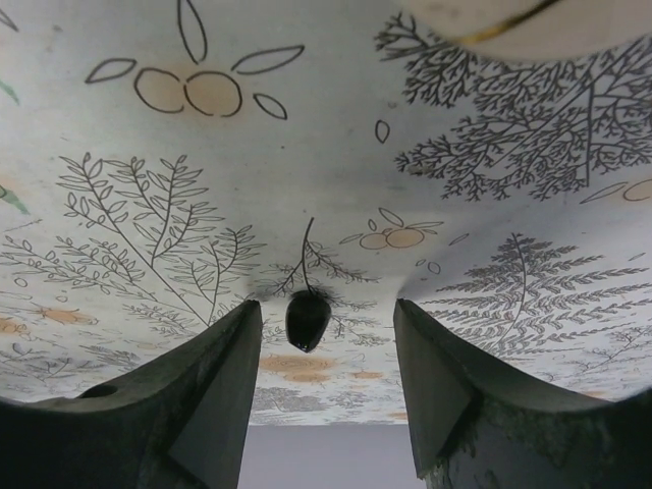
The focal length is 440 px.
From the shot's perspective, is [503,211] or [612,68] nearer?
[612,68]

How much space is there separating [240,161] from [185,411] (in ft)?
0.148

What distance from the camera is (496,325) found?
0.181m

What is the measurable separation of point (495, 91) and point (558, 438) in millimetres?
50

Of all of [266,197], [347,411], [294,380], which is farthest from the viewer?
[347,411]

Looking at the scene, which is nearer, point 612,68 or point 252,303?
point 612,68

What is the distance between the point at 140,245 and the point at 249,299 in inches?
1.81

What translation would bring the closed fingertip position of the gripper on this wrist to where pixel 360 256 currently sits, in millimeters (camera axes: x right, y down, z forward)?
(9, -17, -28)

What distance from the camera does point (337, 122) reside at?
0.244 feet

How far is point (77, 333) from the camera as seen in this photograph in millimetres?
187

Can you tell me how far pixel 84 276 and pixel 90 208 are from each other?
0.044m

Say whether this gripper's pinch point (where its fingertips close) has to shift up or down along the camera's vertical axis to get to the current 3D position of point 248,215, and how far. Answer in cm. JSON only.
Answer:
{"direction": "up", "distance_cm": 2.7}

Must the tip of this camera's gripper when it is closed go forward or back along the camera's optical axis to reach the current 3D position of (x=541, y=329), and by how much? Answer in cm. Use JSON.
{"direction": "forward", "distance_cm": 3.9}

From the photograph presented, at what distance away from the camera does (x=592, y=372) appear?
0.274m

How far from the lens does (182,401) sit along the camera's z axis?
0.232 ft

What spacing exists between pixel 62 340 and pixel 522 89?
21.0 cm

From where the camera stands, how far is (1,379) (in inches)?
11.08

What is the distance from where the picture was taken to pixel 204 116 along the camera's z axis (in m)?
0.073

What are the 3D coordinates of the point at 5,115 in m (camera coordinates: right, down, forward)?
(-0.053, -0.021, 0.072)

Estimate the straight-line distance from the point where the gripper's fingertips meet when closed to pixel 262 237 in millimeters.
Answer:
47

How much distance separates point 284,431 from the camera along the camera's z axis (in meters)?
0.597

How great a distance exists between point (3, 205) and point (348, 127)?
0.258 ft

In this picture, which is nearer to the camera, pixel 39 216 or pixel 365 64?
pixel 365 64

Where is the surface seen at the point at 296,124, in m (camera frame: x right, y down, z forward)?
(-0.005, -0.020, 0.075)

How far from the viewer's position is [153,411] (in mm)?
59

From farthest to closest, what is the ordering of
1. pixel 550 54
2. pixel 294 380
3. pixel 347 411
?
pixel 347 411
pixel 294 380
pixel 550 54

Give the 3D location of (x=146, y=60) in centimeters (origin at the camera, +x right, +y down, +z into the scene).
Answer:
(-2.6, -2.6, 6.3)
